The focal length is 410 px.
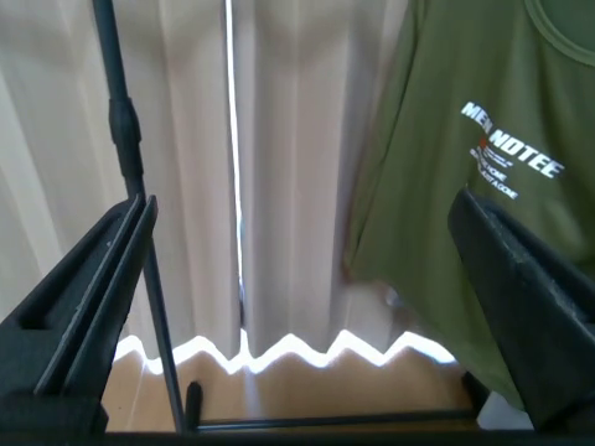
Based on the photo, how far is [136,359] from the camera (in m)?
1.028

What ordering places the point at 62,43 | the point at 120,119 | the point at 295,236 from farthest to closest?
the point at 295,236, the point at 62,43, the point at 120,119

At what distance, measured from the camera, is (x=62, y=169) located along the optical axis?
26.88 inches

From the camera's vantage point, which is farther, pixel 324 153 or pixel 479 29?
pixel 324 153

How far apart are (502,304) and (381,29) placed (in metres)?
0.560

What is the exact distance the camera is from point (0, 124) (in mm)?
637

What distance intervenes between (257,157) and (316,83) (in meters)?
0.154

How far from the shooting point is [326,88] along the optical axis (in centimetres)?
62.2

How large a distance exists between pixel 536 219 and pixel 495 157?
0.080 meters

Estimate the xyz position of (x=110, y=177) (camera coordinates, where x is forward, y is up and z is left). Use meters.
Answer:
(0.688, 0.080, 0.328)

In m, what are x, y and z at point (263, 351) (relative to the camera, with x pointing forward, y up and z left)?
(1.013, -0.324, 0.087)

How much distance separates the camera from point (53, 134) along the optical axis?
0.643 meters

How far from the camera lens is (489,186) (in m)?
0.478

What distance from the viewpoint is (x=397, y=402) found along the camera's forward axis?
3.161 feet

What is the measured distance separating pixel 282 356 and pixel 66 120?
2.403 feet

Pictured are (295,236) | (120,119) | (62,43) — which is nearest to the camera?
(120,119)

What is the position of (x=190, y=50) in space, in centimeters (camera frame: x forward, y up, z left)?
(57.1, 24.9, 15.5)

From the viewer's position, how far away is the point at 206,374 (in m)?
0.981

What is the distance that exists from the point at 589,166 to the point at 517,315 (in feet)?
1.210

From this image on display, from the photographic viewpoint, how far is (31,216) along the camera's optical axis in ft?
2.466

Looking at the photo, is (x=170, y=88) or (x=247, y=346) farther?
(x=247, y=346)

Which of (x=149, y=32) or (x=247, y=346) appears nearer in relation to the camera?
(x=149, y=32)

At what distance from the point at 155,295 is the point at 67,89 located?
0.357 metres
